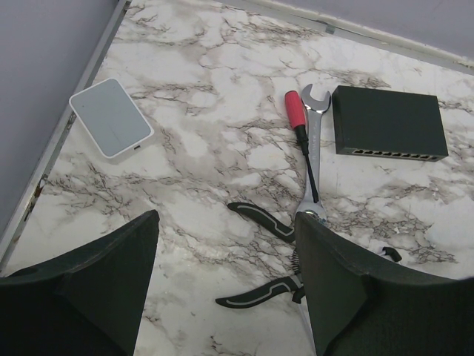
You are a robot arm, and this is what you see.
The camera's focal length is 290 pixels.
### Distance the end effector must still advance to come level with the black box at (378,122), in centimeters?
about 24.6 cm

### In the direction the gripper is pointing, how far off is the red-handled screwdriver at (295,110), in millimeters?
about 260 mm

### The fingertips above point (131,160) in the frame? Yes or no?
no

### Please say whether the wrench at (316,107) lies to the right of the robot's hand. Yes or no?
yes

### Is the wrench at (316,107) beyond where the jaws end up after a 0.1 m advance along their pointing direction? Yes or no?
yes

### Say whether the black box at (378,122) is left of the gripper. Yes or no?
no

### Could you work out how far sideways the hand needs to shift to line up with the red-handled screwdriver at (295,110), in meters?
0.086 m to the right

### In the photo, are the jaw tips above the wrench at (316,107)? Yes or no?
no

